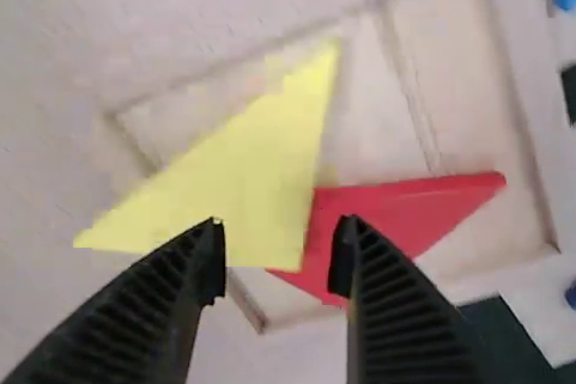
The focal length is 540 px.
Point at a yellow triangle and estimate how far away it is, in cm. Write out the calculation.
Location: (247, 176)
Endpoints: (202, 139), (299, 266)
Apparent size = sqrt((299 - 202)^2 + (266 - 139)^2) = 160 px
Real size: about 5.1 cm
Distance from the camera = focal length * real size / apparent size = 540 * 5.1 / 160 = 17.2 cm
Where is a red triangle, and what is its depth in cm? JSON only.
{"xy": [414, 212], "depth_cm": 16.1}
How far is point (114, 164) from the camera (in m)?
0.163
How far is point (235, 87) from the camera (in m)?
0.150
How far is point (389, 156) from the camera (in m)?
0.159
